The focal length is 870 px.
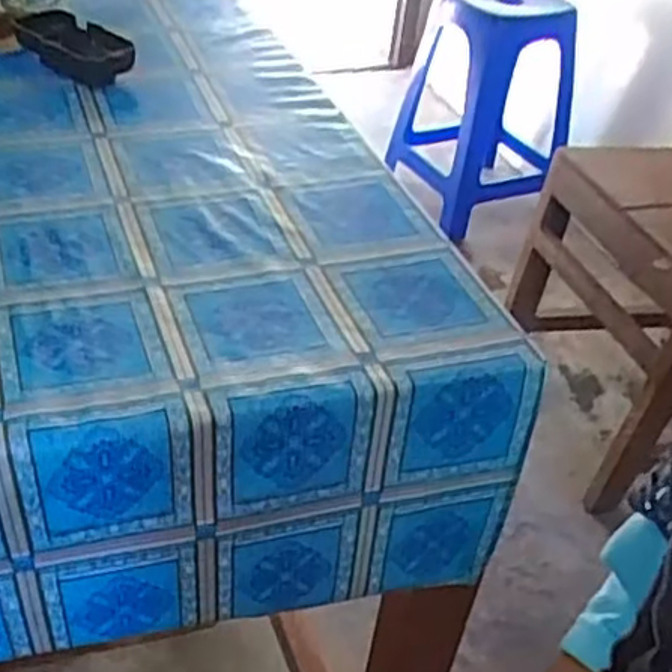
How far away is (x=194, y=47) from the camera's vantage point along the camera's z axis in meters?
0.788

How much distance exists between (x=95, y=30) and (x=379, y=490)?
50.1 cm

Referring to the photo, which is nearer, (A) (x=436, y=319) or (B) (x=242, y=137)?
(A) (x=436, y=319)

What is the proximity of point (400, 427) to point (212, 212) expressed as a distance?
0.200 meters

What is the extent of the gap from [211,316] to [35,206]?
161mm

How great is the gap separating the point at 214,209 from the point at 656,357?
0.844 m

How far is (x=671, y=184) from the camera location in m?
1.394

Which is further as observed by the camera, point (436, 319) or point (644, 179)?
point (644, 179)

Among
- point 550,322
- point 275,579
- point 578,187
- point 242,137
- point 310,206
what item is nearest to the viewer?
point 275,579

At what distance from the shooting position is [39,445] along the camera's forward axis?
0.387 m

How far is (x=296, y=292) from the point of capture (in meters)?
0.500

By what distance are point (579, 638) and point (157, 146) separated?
0.430 metres

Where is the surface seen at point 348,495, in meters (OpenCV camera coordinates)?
(0.006, 0.088, 0.468)

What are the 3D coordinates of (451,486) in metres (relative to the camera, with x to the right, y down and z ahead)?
(0.065, 0.086, 0.490)

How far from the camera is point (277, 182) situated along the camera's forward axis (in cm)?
60.5

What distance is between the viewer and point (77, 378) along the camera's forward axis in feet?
1.399

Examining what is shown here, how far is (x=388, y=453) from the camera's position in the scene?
0.462 metres

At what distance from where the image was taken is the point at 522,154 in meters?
2.200

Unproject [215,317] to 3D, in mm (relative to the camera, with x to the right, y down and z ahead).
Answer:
(-66, -8, 476)

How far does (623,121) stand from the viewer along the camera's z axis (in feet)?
6.794

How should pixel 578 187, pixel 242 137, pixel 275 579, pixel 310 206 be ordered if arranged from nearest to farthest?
pixel 275 579 < pixel 310 206 < pixel 242 137 < pixel 578 187

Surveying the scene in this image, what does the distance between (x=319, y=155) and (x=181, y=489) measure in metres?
0.295

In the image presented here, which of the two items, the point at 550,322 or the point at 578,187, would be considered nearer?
the point at 578,187
